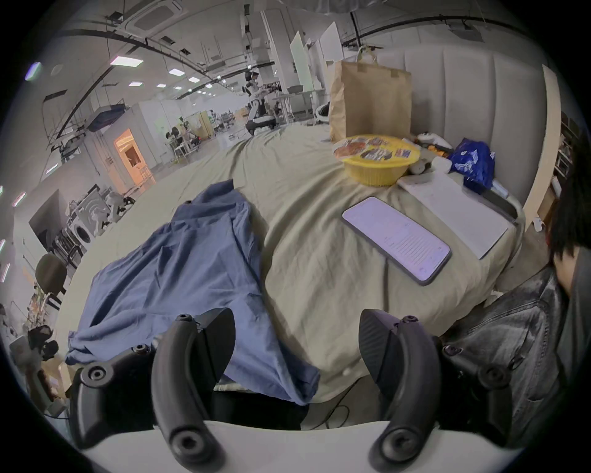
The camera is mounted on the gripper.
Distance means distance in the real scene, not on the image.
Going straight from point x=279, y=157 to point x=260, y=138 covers 443 mm.
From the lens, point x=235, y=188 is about 429 mm away.
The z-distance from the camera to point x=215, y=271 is 215 mm.
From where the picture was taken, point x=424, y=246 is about 189 mm away.
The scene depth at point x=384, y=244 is 209 mm.
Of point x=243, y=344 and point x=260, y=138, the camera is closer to point x=243, y=344.
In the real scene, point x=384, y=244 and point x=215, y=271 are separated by 225 mm, point to point.
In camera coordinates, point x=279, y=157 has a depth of 518 mm.
